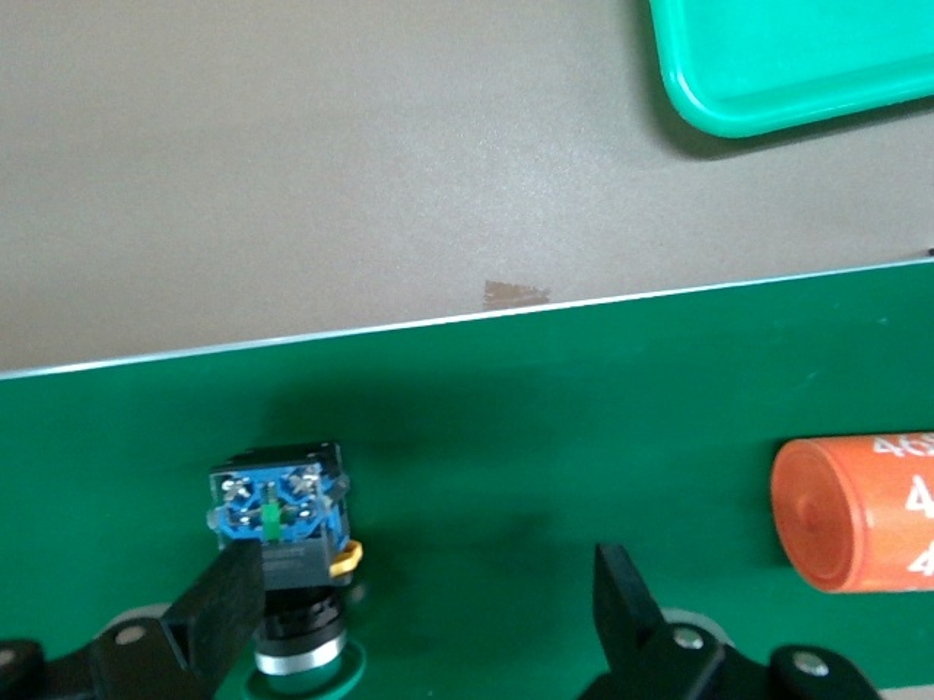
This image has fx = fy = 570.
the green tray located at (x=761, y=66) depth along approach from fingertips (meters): 0.098
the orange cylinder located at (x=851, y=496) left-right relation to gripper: right
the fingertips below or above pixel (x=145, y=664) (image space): above
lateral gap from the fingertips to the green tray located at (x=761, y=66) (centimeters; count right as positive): +13.8
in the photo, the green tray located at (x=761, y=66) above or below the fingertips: above
